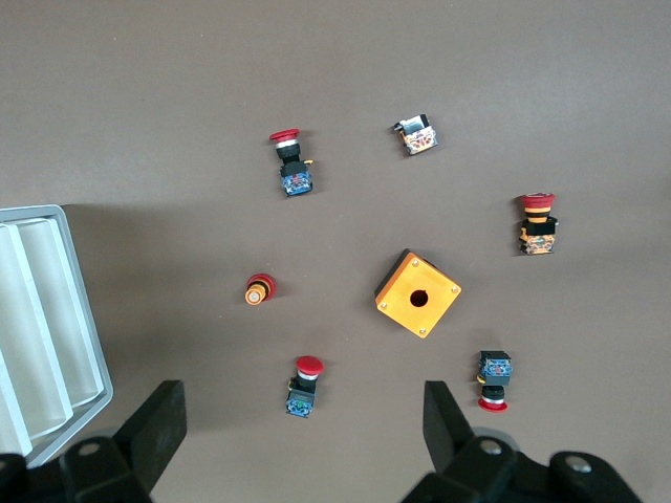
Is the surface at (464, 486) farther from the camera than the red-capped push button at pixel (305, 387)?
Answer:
No
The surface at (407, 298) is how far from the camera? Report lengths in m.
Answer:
I'd say 0.485 m.
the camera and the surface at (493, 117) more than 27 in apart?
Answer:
No
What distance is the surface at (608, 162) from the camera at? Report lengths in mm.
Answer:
511 mm.
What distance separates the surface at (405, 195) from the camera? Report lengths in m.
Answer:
Depth: 0.524 m.
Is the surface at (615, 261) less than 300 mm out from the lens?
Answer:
No
